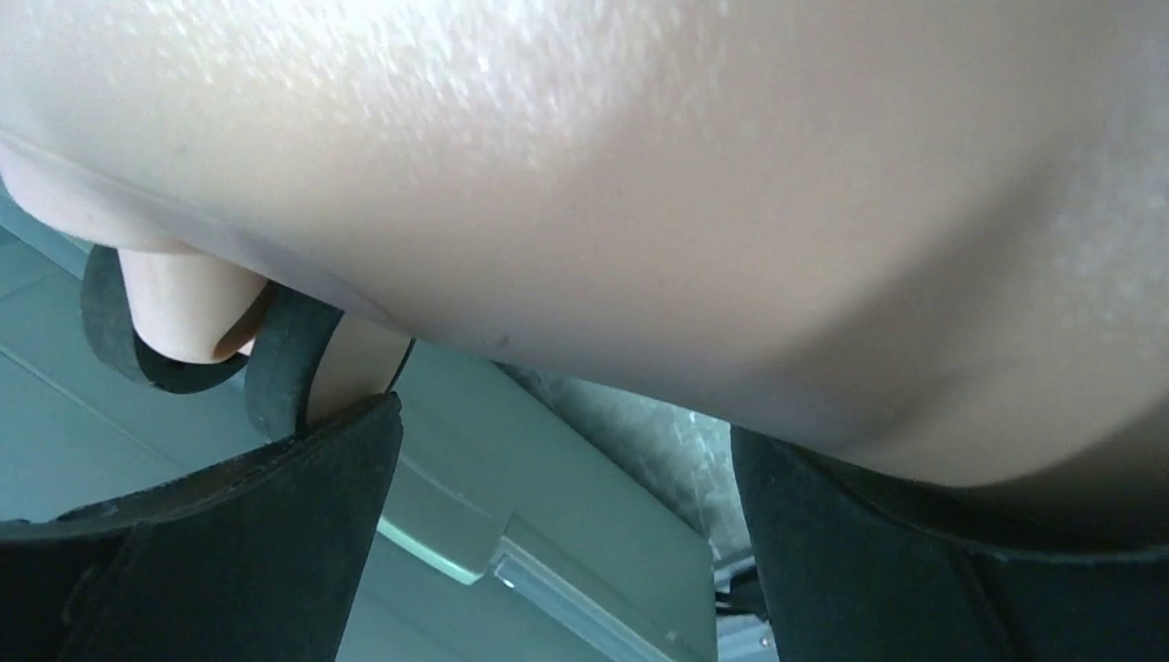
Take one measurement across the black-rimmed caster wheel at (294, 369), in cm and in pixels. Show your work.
Actual size ≈ 2.3 cm
Opposite edges: (251, 351), (359, 397)
Size in the image = sqrt((359 - 251)^2 + (397 - 351)^2) = 117 px
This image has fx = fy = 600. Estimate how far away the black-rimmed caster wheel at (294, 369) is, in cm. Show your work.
Distance from the camera = focal length * actual size / size in the image = 600 * 2.3 / 117 = 11.8 cm
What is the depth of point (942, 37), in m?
0.040
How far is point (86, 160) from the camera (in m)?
0.074
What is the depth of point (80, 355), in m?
0.224
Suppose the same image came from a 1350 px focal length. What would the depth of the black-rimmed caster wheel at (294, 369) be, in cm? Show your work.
Distance from the camera = focal length * actual size / size in the image = 1350 * 2.3 / 117 = 26.5 cm
